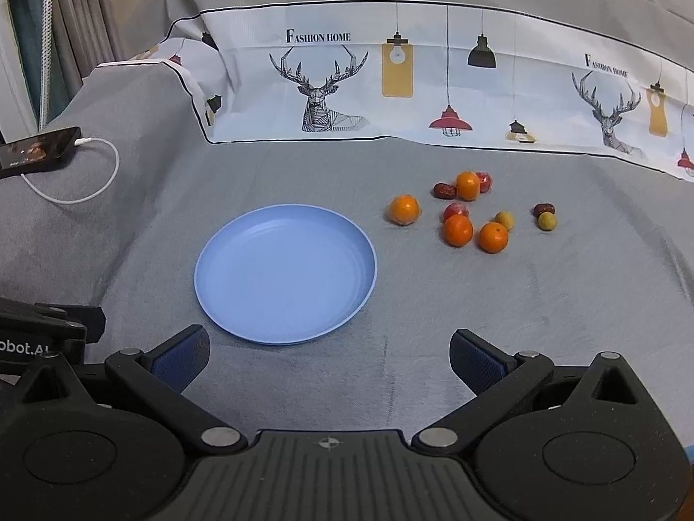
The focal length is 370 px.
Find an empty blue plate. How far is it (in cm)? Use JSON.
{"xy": [284, 275], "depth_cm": 40.2}
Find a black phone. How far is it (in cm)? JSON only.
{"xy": [35, 152], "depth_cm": 33.2}
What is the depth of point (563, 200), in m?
0.477
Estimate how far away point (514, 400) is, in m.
0.066
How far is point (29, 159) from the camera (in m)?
0.321
